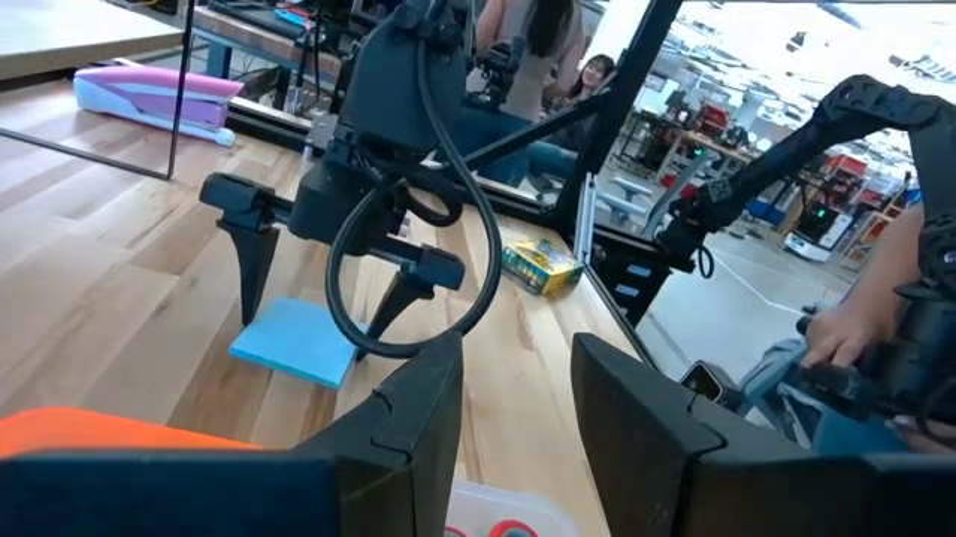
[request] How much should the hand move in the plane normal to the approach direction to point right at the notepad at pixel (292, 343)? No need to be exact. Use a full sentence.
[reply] The in-plane displacement from the gripper axis to the notepad at pixel (292, 343) amounts to 15 cm left and 11 cm down.
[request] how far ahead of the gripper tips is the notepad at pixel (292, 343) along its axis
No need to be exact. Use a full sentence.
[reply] The remaining forward travel before the fingers are even with the notepad at pixel (292, 343) is 22 cm.
